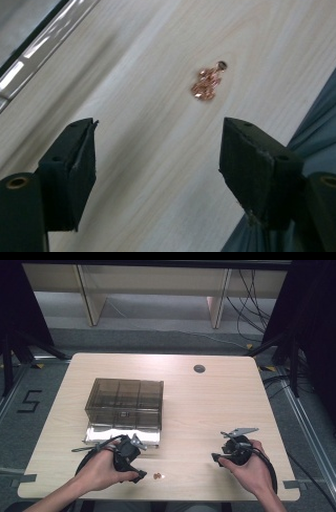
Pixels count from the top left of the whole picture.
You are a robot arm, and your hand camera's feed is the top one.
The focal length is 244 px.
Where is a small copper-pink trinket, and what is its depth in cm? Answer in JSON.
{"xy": [207, 82], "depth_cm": 15.8}
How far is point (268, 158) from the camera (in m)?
0.07
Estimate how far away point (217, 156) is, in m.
0.15
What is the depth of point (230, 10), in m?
0.17
